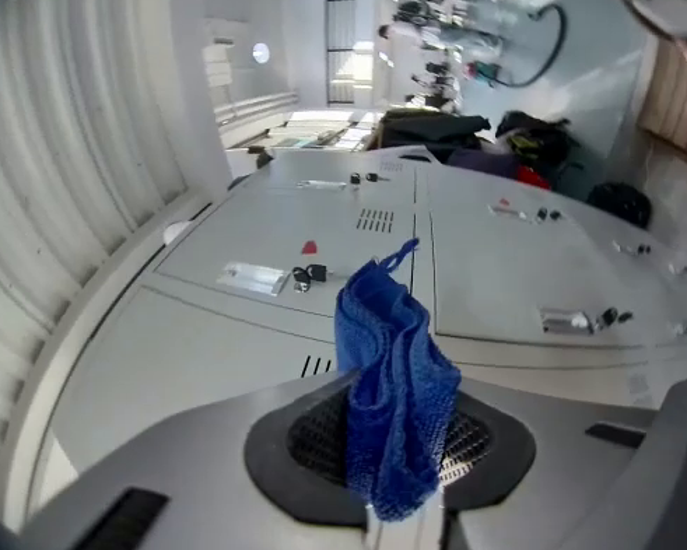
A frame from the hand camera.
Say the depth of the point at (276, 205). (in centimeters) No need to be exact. around 43 cm
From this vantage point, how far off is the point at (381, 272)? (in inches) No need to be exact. around 5 in
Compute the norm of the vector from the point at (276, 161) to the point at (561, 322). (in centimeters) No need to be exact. around 79 cm
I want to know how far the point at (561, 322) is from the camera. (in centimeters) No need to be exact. around 20 cm
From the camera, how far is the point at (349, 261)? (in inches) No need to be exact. around 12 in
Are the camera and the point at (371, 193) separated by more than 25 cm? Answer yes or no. yes
